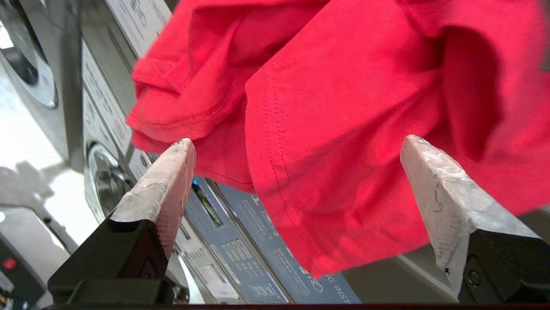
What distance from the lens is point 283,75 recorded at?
0.468 ft

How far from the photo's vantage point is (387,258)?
0.187 metres

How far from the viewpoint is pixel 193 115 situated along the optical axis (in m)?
0.181

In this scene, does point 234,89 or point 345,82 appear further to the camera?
point 234,89

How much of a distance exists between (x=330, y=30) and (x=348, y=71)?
24 millimetres

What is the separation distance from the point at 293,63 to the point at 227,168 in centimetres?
8.9

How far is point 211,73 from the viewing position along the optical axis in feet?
0.561

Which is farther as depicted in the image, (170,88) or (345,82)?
(170,88)

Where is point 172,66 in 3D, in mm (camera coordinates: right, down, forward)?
(-76, -65, 204)

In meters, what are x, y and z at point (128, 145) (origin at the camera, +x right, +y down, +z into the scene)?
(-0.242, -0.015, 0.455)

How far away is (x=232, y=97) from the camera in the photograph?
18.0cm

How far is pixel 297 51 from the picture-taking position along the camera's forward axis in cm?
14.6

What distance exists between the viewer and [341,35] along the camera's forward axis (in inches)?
5.38

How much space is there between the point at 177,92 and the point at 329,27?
0.404ft

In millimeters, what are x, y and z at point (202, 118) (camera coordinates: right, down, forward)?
(-48, -24, 181)

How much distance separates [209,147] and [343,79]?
111 mm

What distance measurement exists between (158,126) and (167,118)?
0.016 metres

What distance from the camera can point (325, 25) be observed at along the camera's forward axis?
0.140 meters

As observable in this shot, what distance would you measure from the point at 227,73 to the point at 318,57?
61 millimetres

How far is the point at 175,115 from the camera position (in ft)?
0.618
